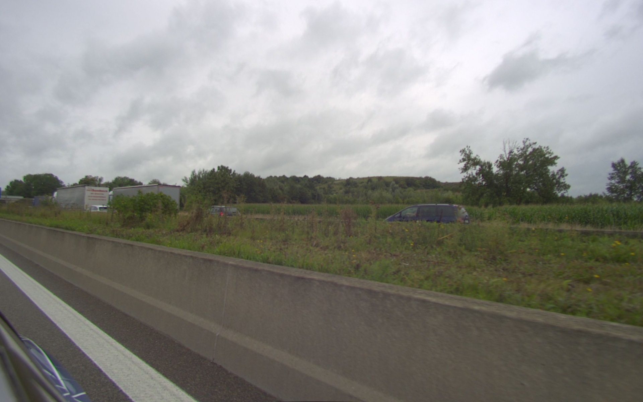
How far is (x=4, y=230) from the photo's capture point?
13508mm

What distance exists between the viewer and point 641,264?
10.7 feet

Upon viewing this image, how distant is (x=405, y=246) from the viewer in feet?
14.4

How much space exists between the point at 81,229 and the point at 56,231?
87 centimetres

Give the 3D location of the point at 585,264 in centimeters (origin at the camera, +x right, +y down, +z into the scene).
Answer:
(250, 58, 311)

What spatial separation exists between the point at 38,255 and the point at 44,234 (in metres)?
0.53

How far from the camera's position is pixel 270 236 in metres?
5.77

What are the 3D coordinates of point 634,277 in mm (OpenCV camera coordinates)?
(2518, 598, 2650)

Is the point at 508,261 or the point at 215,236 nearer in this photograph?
the point at 508,261

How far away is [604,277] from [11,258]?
1338 cm

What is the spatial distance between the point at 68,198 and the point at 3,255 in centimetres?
4139

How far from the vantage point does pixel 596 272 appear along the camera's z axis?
2.72 meters

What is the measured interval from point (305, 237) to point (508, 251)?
11.1 feet

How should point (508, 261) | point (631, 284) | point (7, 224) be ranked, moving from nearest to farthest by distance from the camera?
point (631, 284)
point (508, 261)
point (7, 224)

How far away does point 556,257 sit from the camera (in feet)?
12.1

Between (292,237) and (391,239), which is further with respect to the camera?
(292,237)

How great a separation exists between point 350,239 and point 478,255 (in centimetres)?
206

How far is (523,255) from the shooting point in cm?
368

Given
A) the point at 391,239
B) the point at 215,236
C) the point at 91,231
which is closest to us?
the point at 391,239

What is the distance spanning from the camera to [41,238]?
8750 millimetres

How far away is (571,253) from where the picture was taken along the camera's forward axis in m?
3.71

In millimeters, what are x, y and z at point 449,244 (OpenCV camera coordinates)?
(1850, 593, 4631)

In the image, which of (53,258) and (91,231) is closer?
(91,231)
